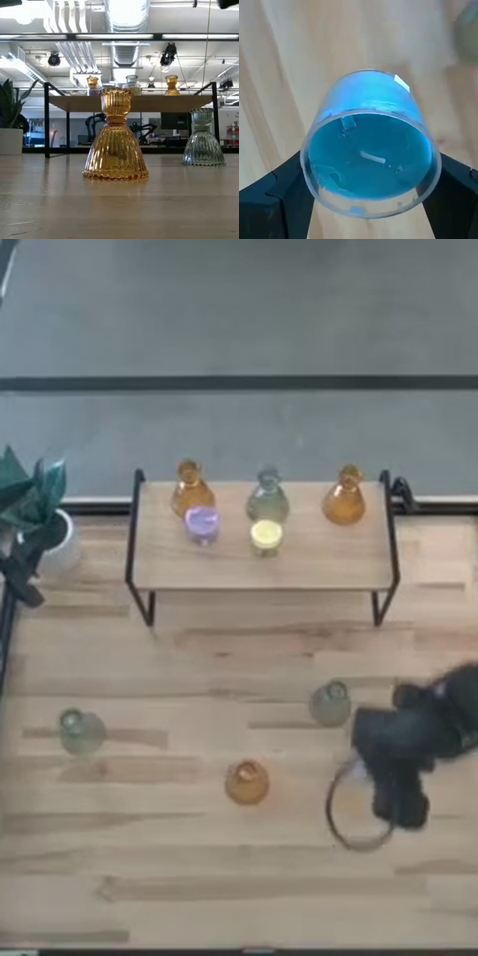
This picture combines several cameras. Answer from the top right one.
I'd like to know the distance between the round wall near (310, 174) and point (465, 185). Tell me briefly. That's roughly 5.2 cm.
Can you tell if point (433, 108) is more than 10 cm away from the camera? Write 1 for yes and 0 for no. 1
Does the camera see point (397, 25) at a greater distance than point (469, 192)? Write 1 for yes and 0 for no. 1
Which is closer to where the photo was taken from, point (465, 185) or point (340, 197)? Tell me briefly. It's point (465, 185).
